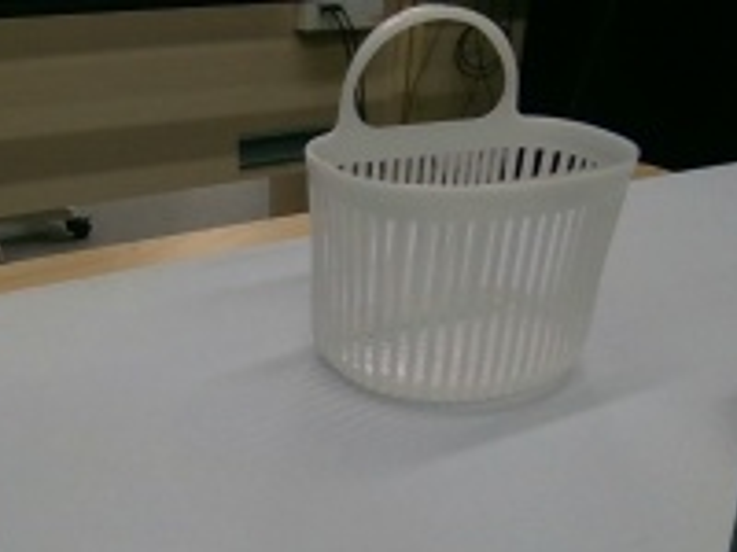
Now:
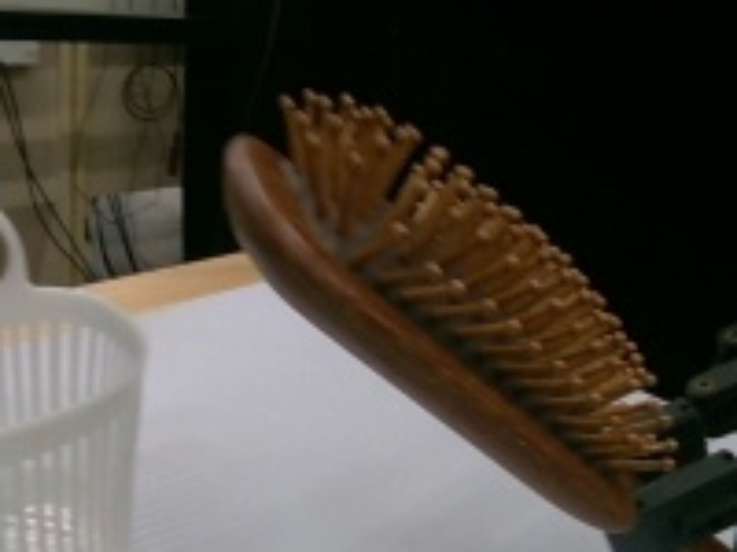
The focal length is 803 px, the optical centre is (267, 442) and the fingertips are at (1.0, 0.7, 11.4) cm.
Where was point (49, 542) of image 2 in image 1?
[520, 330]
